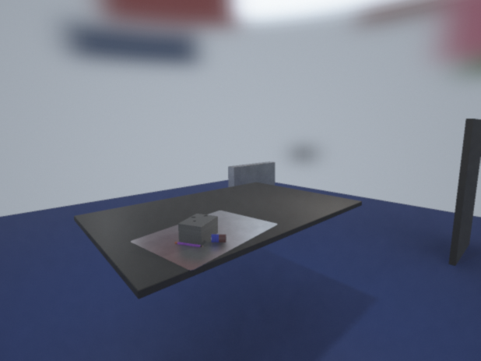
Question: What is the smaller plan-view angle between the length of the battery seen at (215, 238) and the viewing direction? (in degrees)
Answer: Around 88 degrees

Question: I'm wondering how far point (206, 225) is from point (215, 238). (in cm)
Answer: Around 7 centimeters

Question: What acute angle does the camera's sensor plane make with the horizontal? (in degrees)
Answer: Around 80 degrees

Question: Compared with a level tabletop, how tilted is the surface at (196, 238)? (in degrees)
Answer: Around 90 degrees

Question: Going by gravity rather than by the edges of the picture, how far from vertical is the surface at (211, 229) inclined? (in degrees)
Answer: Around 0 degrees

